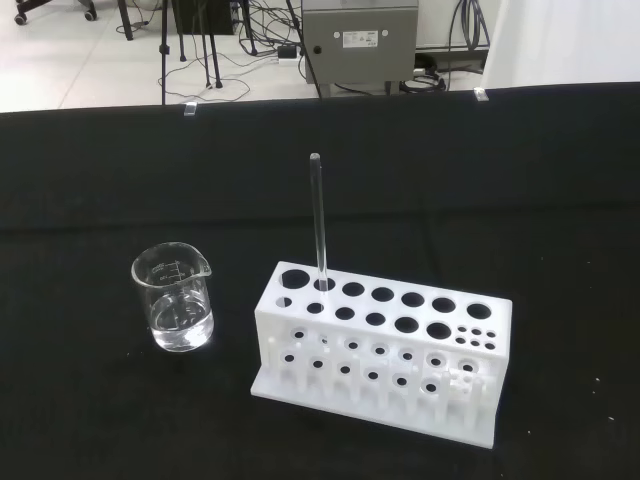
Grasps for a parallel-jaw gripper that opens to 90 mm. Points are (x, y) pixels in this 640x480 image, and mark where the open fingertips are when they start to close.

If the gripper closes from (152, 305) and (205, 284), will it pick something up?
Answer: No

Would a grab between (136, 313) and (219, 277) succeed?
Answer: Yes

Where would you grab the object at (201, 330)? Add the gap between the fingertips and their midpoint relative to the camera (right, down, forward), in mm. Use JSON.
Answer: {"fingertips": [[127, 295], [217, 271]], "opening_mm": 90, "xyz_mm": [-150, 43, 617]}

